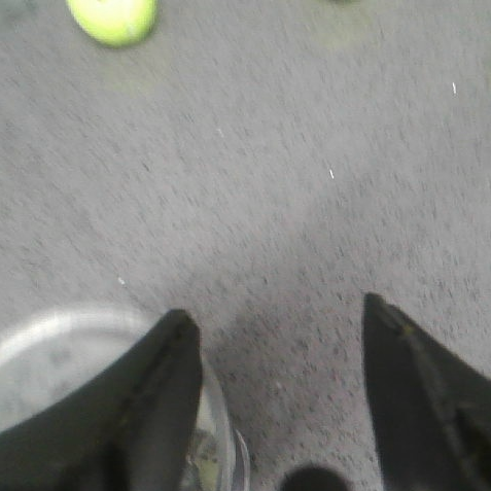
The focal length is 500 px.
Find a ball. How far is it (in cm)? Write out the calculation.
Pixel: (118, 23)
Endpoints: (77, 23), (153, 23)
Size in pixels = 153 - 77 = 76 px
True size ≈ 5.9 cm
Depth = focal length * true size / size in pixels = 500 * 5.9 / 76 = 38.8 cm
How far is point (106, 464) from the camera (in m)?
0.069
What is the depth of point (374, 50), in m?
0.441
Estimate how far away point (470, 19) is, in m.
0.454
